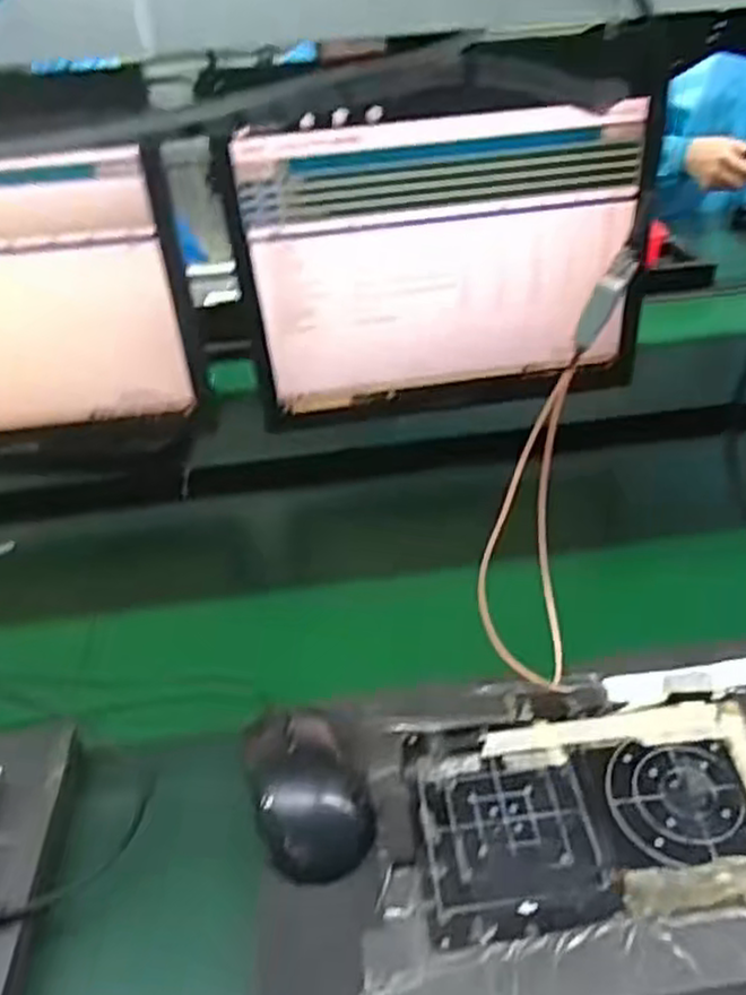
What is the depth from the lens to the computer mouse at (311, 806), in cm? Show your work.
Edge pixels: (310, 707), (310, 885)
Physical size across the view ≈ 10.4 cm
Size in the image = 885 - 707 = 178 px
Focal length ≈ 800 px
Distance = focal length * physical size / size in the image = 800 * 10.4 / 178 = 46.7 cm
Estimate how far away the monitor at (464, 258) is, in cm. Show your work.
Edge pixels: (228, 230), (645, 230)
Physical size across the view ≈ 36.9 cm
Size in the image = 645 - 228 = 417 px
Distance = focal length * physical size / size in the image = 800 * 36.9 / 417 = 70.8 cm
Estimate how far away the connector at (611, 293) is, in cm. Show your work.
Edge pixels: (632, 248), (576, 352)
Physical size across the view ≈ 6.3 cm
Size in the image = sqrt((632 - 576)^2 + (352 - 248)^2) = 118 px
Distance = focal length * physical size / size in the image = 800 * 6.3 / 118 = 42.7 cm
